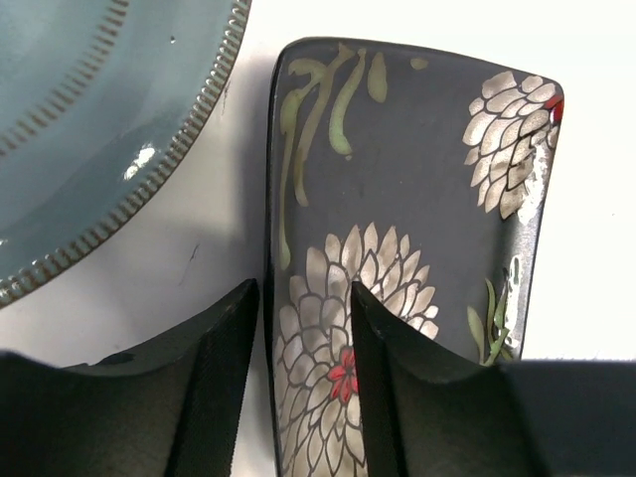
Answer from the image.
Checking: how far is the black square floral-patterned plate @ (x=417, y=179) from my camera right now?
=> 0.187 m.
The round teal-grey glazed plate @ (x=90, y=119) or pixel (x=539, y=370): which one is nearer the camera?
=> Pixel (x=539, y=370).
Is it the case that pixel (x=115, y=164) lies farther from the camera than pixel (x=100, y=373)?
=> Yes.
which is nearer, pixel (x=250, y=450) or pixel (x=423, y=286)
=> Pixel (x=250, y=450).
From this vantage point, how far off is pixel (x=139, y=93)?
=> 0.104 m.
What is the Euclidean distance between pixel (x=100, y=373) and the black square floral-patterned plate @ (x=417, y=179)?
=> 0.158 m.
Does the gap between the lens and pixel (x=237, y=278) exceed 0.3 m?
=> No.
